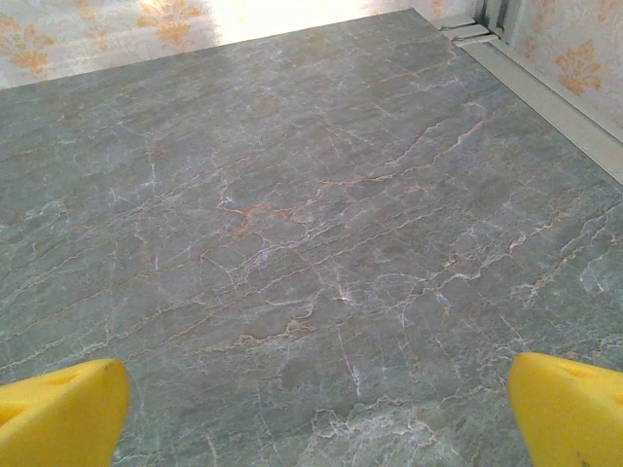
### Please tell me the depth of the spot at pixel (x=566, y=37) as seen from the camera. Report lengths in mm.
352mm.

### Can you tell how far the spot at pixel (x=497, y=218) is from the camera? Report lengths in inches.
8.2in.

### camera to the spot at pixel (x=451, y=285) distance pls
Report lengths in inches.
7.2in.

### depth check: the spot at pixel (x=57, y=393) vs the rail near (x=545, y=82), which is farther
The rail near (x=545, y=82).

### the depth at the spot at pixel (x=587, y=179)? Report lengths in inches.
8.7in.

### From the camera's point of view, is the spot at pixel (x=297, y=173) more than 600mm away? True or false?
False.

